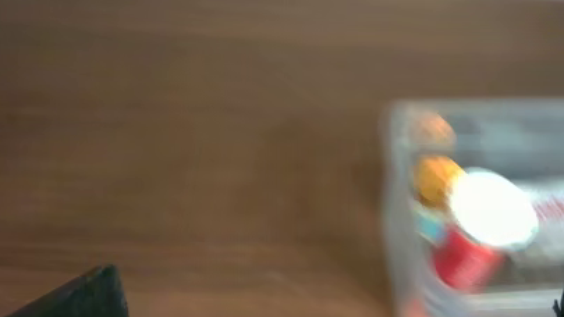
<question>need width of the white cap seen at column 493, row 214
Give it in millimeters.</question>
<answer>41 mm.</answer>
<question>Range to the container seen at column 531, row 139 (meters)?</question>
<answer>0.321 m.</answer>
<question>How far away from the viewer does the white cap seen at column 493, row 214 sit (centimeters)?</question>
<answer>19.6 cm.</answer>
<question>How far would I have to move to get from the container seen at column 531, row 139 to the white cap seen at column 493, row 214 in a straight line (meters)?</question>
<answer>0.145 m.</answer>
